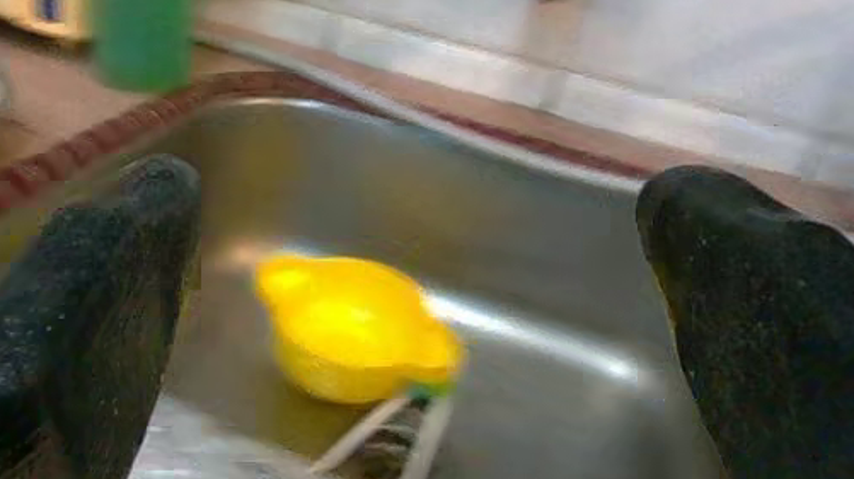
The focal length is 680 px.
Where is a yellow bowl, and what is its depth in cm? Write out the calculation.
Location: (358, 336)
Edges: (275, 329), (449, 329)
Size in pixels = 449 - 275 = 174 px
Physical size ~ 11.0 cm
Depth = focal length * physical size / size in pixels = 680 * 11.0 / 174 = 43.0 cm
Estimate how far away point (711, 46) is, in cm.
48.8
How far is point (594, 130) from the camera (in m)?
0.51
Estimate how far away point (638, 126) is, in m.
0.52
